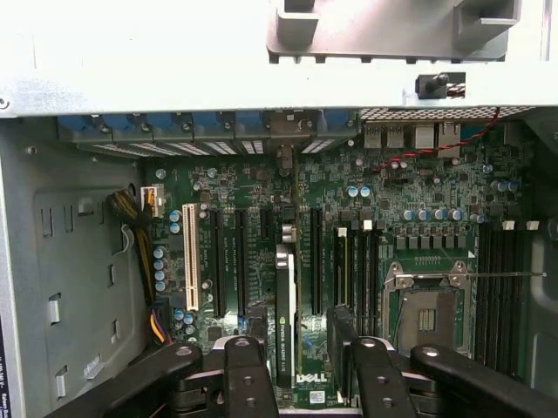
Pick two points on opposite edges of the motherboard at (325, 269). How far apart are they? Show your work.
Actual size: about 27.9 cm
Edges: (156, 296), (481, 246)
Size in pixels = sqrt((481 - 156)^2 + (296 - 246)^2) = 329 px
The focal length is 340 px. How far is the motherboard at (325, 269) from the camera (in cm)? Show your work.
Depth = focal length * actual size / size in pixels = 340 * 27.9 / 329 = 28.8 cm
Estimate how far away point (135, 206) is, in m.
0.216
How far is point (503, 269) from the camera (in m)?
0.291
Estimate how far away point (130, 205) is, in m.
0.214
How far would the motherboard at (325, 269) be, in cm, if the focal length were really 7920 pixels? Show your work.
Depth = focal length * actual size / size in pixels = 7920 * 27.9 / 329 = 671.6 cm
